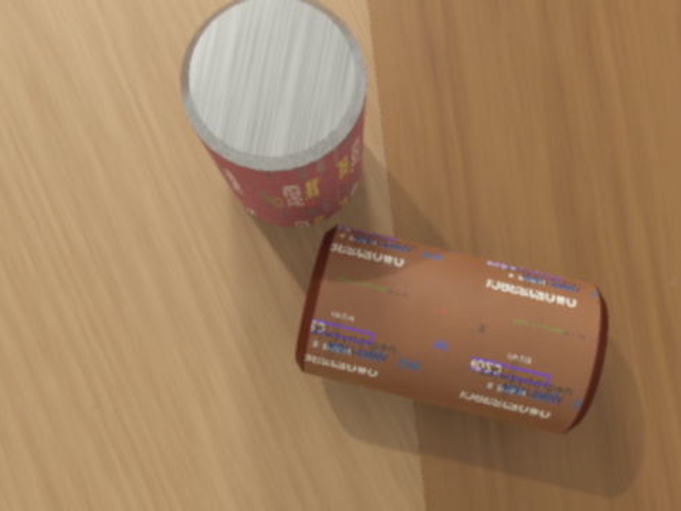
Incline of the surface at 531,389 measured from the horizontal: 34°
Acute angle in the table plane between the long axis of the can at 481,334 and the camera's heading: 72°
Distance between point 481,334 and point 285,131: 113 millimeters
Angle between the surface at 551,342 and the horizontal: 2°
